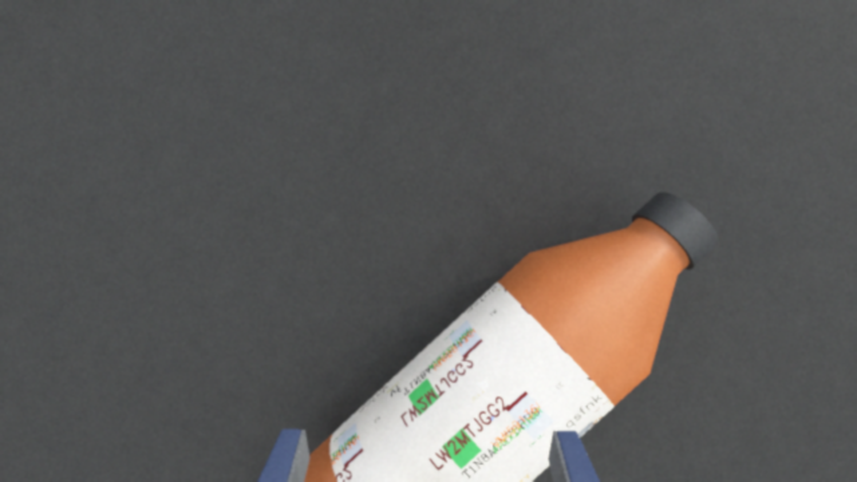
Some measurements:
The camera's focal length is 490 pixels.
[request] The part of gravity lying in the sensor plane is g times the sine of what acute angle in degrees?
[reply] 11
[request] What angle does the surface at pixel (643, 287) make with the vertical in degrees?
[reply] 60
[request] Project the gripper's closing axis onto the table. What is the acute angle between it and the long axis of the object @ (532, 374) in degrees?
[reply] 43
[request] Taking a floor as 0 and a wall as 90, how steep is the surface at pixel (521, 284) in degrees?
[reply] 74
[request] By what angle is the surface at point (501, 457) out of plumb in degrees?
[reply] 88
